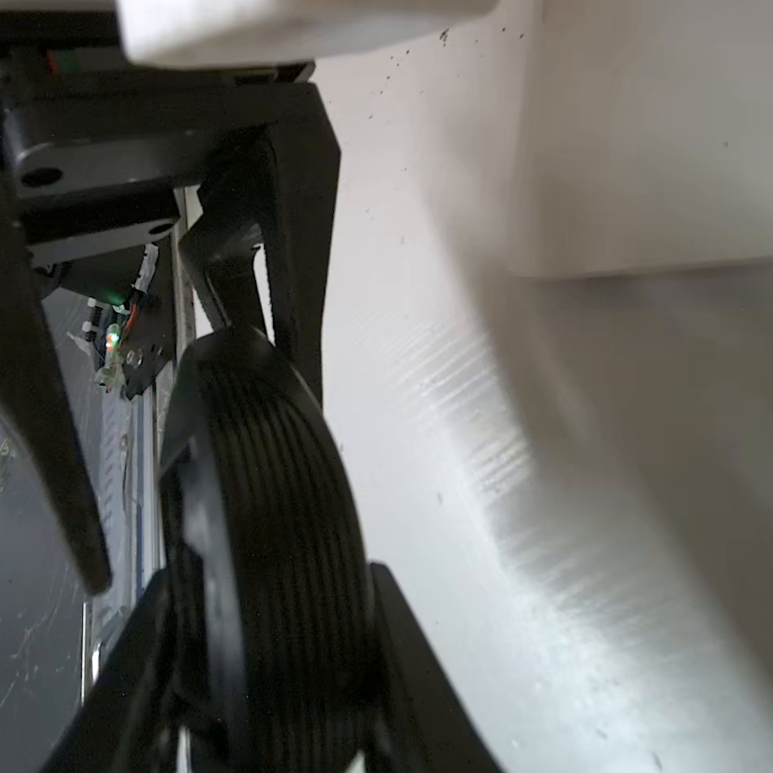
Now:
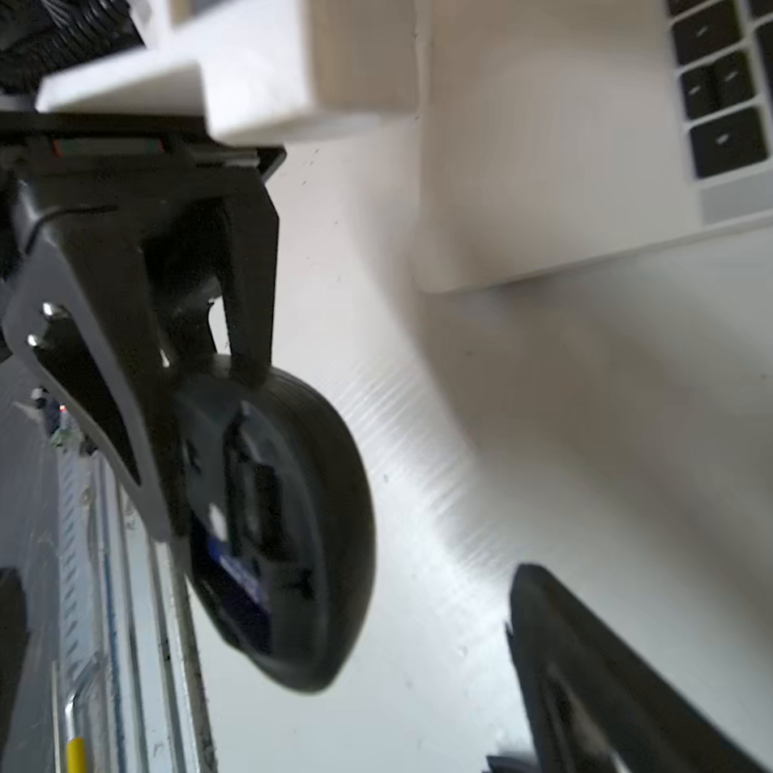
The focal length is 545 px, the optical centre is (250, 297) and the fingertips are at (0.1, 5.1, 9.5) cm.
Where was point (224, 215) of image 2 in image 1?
[268, 149]
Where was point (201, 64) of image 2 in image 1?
out of view
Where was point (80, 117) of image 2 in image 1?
[5, 17]
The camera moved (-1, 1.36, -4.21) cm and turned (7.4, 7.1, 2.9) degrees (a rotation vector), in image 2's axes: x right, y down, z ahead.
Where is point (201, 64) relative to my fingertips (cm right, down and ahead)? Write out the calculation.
Match in image 1: out of view, so can't triangulate
Depth by eye: about 10.2 cm
Right of the camera: about -0.9 cm
Down from the camera: about -4.1 cm
Offset = (right, down, depth) - fingertips = (-0.9, -4.1, 10.2) - (0.1, 5.1, 9.5) = (-1.0, -9.2, 0.7) cm
Between the fingers? no
